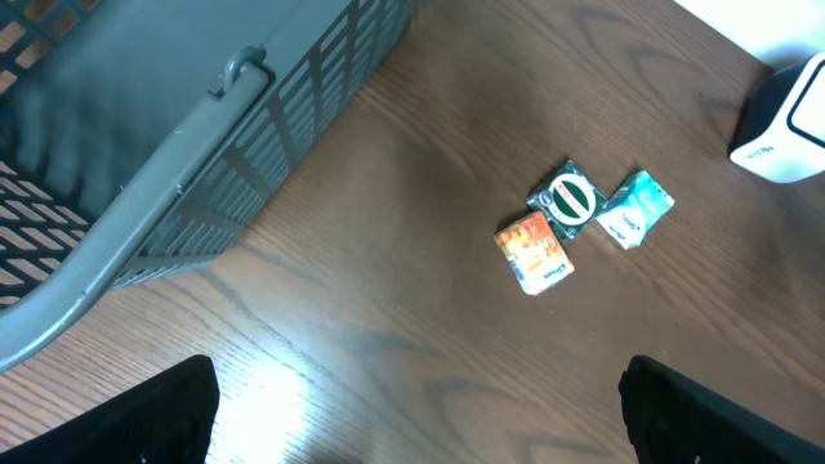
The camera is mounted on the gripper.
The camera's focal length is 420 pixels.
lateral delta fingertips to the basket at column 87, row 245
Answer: left by 12.9 cm
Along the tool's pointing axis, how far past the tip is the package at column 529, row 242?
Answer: 31.0 cm
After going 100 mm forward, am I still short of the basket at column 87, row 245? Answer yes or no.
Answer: no
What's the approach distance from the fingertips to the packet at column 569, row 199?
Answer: 34.9 cm
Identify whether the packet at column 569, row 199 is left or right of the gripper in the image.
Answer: right
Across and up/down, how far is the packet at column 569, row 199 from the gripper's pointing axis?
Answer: right by 16.4 cm, then down by 9.3 cm
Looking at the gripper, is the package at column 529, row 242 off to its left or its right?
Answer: right
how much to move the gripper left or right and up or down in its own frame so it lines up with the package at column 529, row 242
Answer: right by 11.6 cm, then down by 12.6 cm
